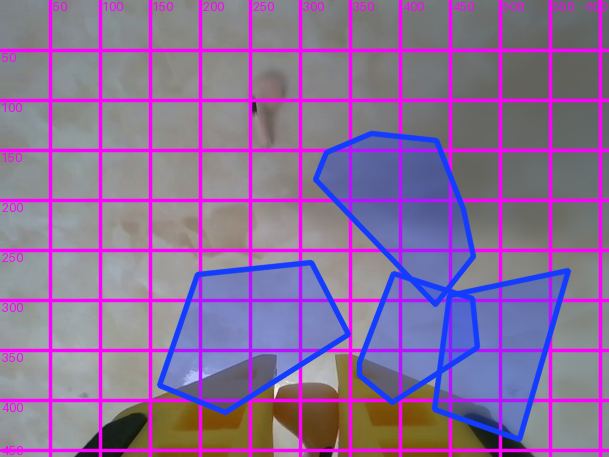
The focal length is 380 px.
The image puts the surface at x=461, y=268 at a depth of 17.1 cm.
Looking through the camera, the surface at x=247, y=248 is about 19.0 cm away.
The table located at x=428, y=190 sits 17.2 cm from the camera.
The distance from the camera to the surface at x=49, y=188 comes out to 21.0 cm.
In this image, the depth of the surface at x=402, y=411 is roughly 7.1 cm.
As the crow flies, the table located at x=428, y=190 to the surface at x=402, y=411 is 12.1 cm.
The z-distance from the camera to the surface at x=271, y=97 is 18.3 cm.
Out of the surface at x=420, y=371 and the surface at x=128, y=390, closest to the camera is the surface at x=420, y=371.
